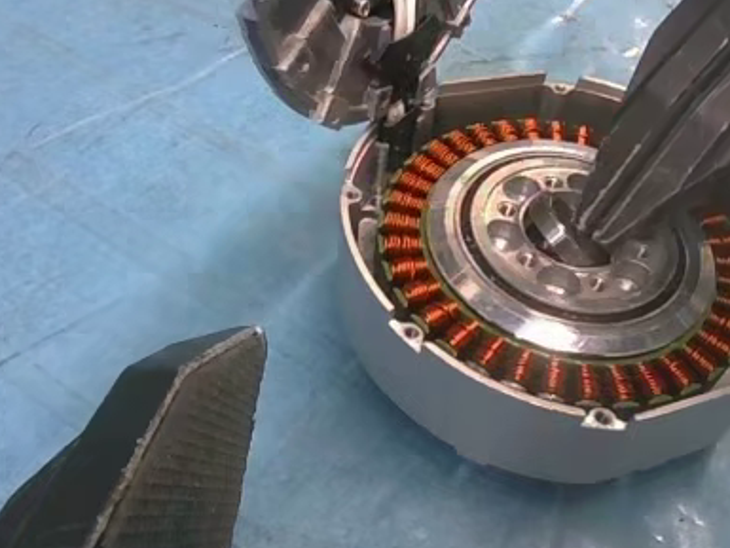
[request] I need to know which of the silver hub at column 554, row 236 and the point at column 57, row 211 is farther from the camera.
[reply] The point at column 57, row 211 is more distant.
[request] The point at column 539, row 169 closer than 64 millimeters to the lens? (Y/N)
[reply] N
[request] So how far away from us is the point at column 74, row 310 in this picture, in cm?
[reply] Approximately 16.4 centimeters.
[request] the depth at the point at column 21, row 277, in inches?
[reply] That's 6.7 inches.
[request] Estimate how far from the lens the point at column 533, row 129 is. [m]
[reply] It's 0.156 meters away.
